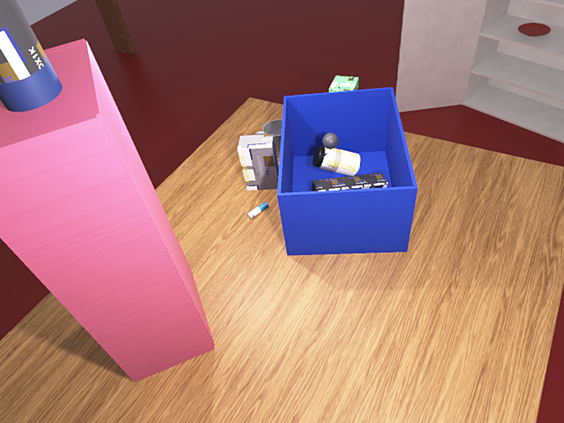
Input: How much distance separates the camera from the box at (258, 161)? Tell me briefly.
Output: 120.1 centimeters.
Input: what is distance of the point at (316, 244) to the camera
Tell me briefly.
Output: The depth is 106.5 centimeters.
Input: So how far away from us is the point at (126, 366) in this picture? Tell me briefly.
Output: I'd estimate 86.1 centimeters.
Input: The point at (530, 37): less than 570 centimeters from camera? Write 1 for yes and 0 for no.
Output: 1
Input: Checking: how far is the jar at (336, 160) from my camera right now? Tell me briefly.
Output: I'd estimate 114.3 centimeters.
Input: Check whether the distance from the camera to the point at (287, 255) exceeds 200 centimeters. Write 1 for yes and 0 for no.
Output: 0
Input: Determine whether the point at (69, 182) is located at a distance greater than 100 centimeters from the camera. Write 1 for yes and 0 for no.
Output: 0
